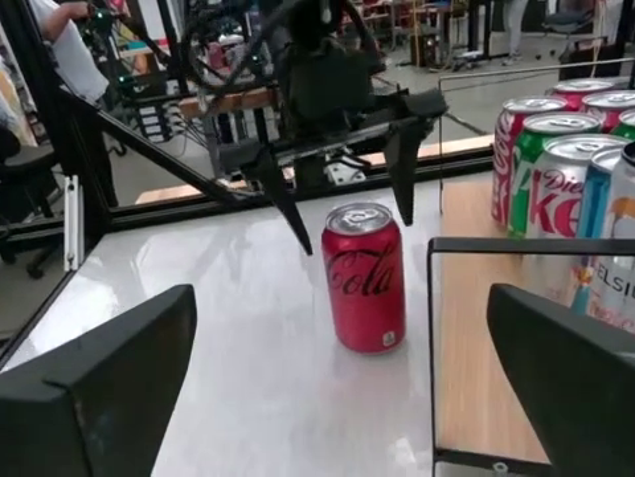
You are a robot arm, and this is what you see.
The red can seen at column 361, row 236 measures 2.4 in across.
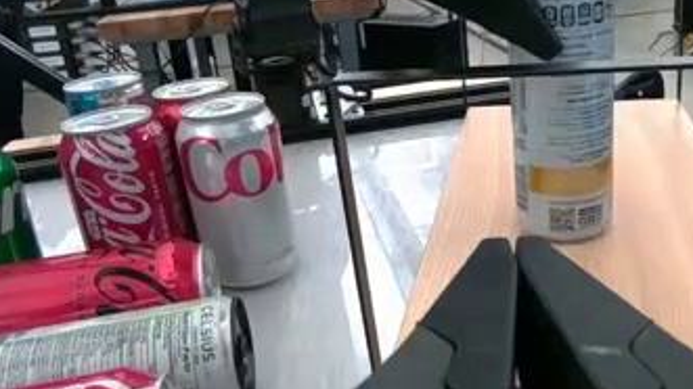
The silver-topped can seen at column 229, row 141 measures 2.4 in across.
